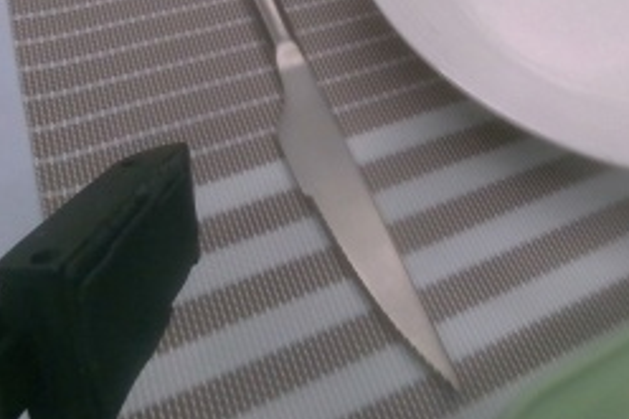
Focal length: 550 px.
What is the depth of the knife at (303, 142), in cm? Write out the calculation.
True size ≈ 2.1 cm
Edge pixels: (281, 153), (336, 126)
Apparent size = √((336 − 281)² + (153 − 126)²) = 61 px
Depth = focal length × true size / apparent size = 550 × 2.1 / 61 = 18.9 cm
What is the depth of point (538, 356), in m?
0.16
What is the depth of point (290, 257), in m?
0.16
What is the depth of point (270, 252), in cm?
16.4
